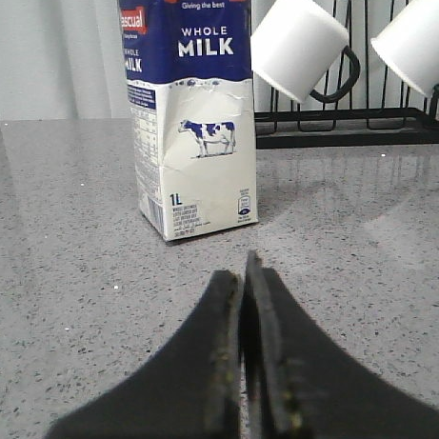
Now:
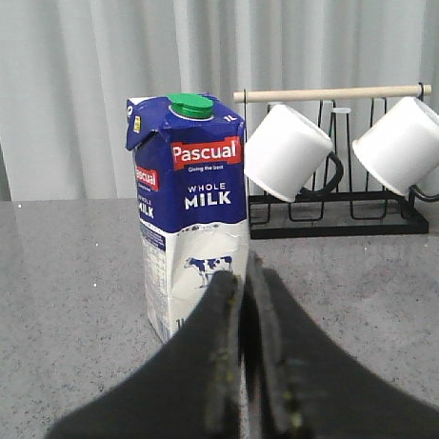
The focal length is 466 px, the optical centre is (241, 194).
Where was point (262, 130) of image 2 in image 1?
[270, 17]
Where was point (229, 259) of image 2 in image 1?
[231, 125]
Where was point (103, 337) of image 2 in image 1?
[88, 226]
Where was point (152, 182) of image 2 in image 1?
[139, 24]
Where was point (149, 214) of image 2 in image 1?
[137, 68]
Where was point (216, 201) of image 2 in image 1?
[216, 50]
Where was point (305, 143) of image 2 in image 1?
[318, 27]
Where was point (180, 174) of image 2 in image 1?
[172, 10]
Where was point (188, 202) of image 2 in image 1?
[182, 48]
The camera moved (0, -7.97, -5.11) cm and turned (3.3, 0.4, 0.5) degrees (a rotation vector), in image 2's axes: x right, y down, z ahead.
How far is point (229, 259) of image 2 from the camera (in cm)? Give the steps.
In image 1: (231, 125)
Lens distortion: small
Corrected for the turn = (231, 125) rotated by (-3.3, -0.4, -0.5) degrees = (227, 152)
Shift in y = 152 - 259 = -107 px
Pixels from centre = 152 - 194 = -42 px
Depth = (focal length × move down - pixels from centre × move ahead) / shift = (466 × (-7.97) - (-42) × (-5.11)) / (-107) = (-3714.02 - 214.62) / (-107) = -3928.64 / (-107) = 36.7 cm
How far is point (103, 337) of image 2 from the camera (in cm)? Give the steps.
In image 1: (88, 226)
Lens distortion: small
Corrected for the turn = (88, 226) rotated by (-3.3, -0.4, -0.5) degrees = (84, 255)
Shift in y = 255 - 337 = -82 px
Pixels from centre = 255 - 194 = 61 px
Depth = (focal length × move down - pixels from centre × move ahead) / shift = (466 × (-7.97) - 61 × (-5.11)) / (-82) = (-3714.02 - (-311.71)) / (-82) = -3402.31 / (-82) = 41.5 cm
